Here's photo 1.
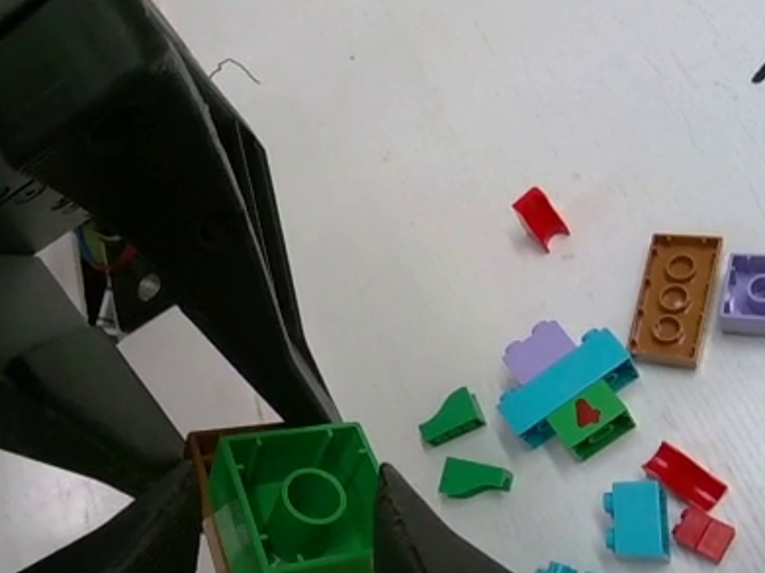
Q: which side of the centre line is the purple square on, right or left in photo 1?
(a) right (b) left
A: a
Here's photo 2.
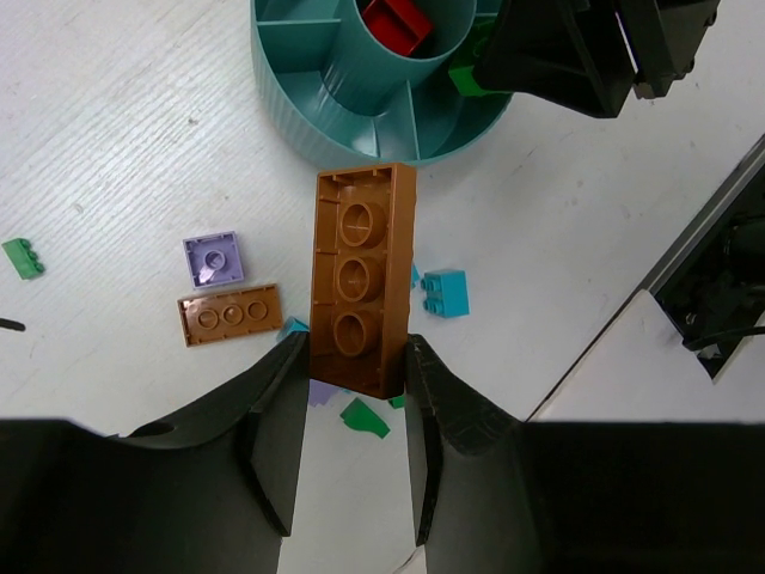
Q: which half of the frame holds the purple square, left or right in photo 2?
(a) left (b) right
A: a
